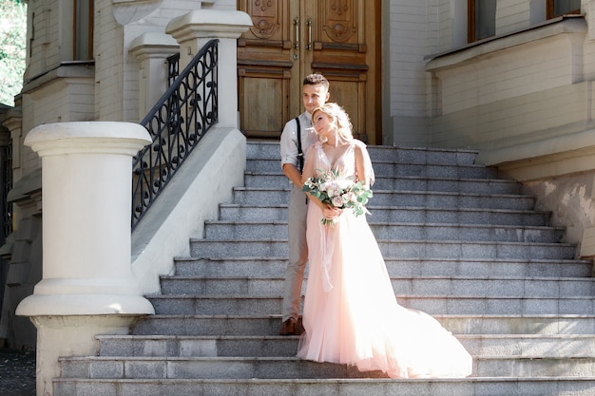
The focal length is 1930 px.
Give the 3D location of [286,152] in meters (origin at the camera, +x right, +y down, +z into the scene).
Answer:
(-0.08, -0.32, 13.58)

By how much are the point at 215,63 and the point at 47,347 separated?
161 inches

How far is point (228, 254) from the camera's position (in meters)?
15.6

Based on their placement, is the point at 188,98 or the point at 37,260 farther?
the point at 37,260

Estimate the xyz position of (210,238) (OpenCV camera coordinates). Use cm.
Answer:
(-71, 34, 1587)

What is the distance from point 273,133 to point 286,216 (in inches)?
188

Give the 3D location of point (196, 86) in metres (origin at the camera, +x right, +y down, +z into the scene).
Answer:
(-0.88, -0.97, 16.84)

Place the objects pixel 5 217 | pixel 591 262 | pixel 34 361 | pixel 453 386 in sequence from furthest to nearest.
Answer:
pixel 5 217, pixel 34 361, pixel 591 262, pixel 453 386

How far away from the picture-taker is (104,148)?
13984 millimetres

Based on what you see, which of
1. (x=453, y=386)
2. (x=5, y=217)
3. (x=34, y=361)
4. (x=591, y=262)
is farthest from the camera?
(x=5, y=217)

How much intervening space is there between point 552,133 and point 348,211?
511 cm

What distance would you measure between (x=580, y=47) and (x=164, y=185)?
423 centimetres

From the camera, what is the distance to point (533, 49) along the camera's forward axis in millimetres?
18532

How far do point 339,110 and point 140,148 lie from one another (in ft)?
5.71

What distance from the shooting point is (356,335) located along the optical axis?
12.7 meters

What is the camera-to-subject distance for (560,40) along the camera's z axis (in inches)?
706

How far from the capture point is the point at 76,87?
22571 millimetres

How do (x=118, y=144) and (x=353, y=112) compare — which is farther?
(x=353, y=112)

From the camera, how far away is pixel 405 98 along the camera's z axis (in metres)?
21.4

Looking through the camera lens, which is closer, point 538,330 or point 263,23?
point 538,330

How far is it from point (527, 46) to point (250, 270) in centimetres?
472

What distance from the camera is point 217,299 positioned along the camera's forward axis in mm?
14426

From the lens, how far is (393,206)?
1692 centimetres
